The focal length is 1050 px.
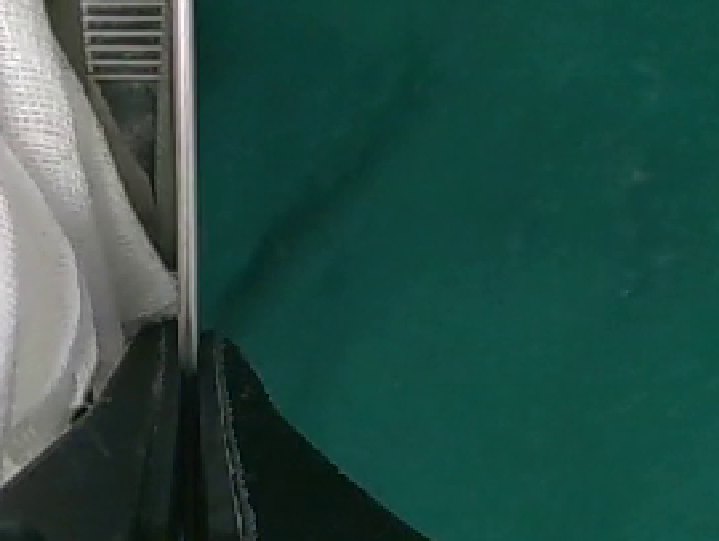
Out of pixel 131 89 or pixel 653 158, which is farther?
pixel 653 158

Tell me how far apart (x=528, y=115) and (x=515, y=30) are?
0.67 inches

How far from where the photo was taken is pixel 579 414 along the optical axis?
0.24 m

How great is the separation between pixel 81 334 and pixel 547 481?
0.497ft

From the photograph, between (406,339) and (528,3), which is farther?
(406,339)

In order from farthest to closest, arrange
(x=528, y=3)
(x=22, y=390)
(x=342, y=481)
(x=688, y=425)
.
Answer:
(x=688, y=425), (x=528, y=3), (x=22, y=390), (x=342, y=481)

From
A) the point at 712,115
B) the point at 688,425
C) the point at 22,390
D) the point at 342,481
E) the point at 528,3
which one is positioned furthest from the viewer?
the point at 688,425

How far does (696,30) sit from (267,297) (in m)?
0.09

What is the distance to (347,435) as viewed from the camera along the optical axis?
0.23 m

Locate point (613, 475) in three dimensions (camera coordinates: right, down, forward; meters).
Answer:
(0.057, 0.047, 0.253)

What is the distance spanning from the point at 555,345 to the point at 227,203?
7.9 centimetres

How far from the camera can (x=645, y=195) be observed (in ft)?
0.70

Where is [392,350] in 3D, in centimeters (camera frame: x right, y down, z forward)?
(0.6, 1.6, 21.8)

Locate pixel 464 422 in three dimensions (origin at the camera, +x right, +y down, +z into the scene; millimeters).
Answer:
(22, 33, 233)

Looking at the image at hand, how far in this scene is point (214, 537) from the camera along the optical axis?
0.257 ft

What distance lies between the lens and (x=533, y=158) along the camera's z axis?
20.3 centimetres

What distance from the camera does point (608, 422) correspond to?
0.24 m

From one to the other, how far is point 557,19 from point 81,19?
0.328 ft

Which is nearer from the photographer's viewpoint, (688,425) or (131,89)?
(131,89)

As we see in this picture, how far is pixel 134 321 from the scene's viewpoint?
0.13 metres

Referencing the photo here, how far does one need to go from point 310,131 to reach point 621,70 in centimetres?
5.8

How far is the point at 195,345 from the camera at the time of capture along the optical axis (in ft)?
0.43

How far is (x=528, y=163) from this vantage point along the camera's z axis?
20.4 centimetres
